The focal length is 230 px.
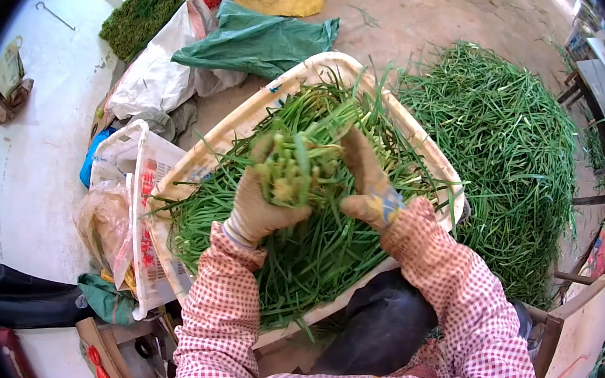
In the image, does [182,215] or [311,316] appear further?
[182,215]

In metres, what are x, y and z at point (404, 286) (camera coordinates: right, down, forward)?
(0.148, 0.142, 0.284)

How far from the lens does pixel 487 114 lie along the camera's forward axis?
50.0 centimetres

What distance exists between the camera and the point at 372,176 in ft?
0.926

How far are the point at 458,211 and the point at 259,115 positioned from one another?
1.625ft

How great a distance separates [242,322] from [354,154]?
0.296m

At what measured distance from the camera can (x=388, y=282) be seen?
30.4 cm

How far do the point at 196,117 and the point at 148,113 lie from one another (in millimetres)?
256

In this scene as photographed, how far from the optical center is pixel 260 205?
26.7 centimetres

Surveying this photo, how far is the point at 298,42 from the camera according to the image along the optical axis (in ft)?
2.764

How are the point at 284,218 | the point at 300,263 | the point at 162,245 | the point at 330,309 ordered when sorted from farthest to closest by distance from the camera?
the point at 162,245, the point at 300,263, the point at 330,309, the point at 284,218

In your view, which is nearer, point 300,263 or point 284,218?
point 284,218

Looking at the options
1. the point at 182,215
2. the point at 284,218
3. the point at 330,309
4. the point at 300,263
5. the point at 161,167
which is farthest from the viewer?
the point at 161,167

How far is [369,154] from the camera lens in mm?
287

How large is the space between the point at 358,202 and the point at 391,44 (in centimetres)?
94.8

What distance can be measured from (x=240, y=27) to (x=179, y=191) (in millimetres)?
763

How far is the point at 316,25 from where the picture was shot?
838 mm

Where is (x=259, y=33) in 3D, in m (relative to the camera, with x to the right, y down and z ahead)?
(-0.185, -0.653, 0.778)

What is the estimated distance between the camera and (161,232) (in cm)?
53.7

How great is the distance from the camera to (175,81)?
911 millimetres

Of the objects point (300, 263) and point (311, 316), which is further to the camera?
point (300, 263)

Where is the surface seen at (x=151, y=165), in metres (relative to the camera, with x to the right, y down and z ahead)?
(-0.527, -0.087, 0.657)

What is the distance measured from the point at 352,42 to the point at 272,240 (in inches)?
38.01
